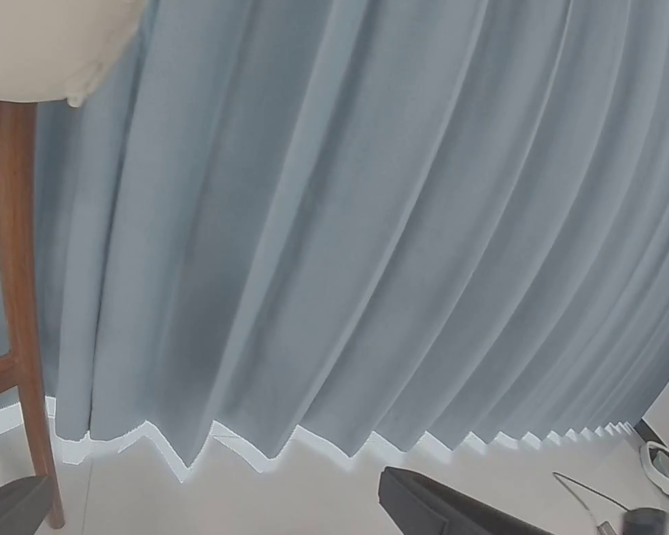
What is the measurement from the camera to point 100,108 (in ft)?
1.00

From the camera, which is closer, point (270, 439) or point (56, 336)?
point (56, 336)

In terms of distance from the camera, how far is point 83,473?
45.8cm

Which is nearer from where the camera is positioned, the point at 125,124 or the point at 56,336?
the point at 125,124

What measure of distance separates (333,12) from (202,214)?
314 millimetres

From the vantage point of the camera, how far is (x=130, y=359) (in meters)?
0.48

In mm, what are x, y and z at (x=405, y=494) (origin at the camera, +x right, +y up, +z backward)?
(22, -58, -85)

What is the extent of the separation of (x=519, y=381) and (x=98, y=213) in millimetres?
1105

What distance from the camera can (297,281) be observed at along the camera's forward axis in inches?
23.42

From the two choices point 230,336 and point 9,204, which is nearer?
point 9,204

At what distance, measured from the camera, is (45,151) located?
331 millimetres

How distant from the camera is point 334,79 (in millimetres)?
463

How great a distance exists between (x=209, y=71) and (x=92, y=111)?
15.1 centimetres

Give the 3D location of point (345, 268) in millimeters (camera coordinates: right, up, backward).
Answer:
(18, -1, -570)

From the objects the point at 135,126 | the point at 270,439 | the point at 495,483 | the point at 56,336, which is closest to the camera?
the point at 135,126

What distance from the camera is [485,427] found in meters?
1.09

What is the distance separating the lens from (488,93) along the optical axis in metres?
0.57

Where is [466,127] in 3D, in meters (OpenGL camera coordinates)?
(0.228, 0.230, -0.595)

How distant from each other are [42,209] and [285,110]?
1.137 feet

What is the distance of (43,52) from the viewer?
0.08m

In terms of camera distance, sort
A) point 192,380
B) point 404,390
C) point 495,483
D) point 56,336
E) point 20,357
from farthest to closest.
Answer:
point 495,483, point 404,390, point 192,380, point 56,336, point 20,357

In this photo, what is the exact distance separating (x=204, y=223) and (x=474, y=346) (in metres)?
0.62

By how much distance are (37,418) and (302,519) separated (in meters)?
0.56
